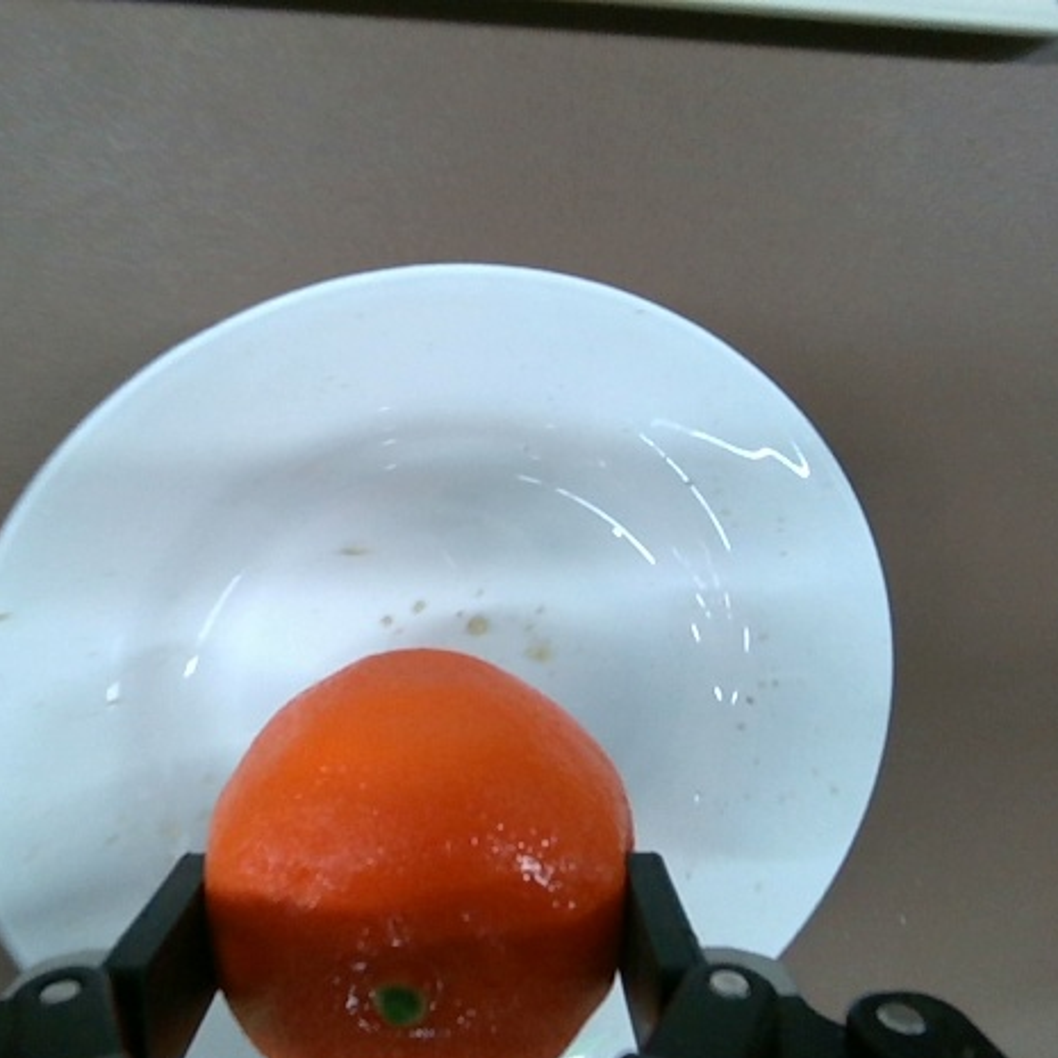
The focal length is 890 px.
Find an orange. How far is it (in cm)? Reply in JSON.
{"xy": [419, 842], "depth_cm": 12.5}
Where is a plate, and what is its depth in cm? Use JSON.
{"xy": [517, 467], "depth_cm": 21.8}
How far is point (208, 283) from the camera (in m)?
0.20
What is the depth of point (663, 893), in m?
0.14
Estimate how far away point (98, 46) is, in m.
0.18
